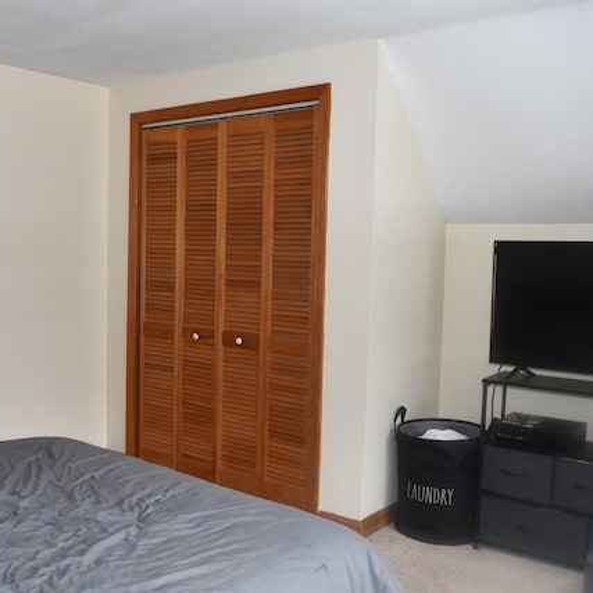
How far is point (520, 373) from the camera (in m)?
3.491
